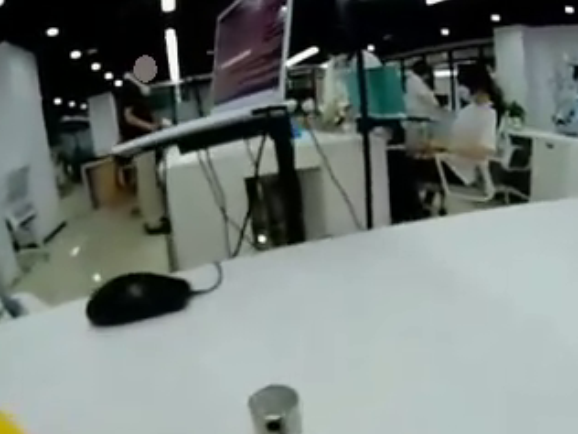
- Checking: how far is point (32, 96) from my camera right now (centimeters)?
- 385.5 cm
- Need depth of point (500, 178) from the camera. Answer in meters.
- 3.252 m
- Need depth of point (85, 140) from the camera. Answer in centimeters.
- 501.3 cm
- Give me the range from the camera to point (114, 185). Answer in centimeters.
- 452.3 cm
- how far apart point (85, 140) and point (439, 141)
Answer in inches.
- 189.3 in
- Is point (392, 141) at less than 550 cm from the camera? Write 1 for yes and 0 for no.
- 1
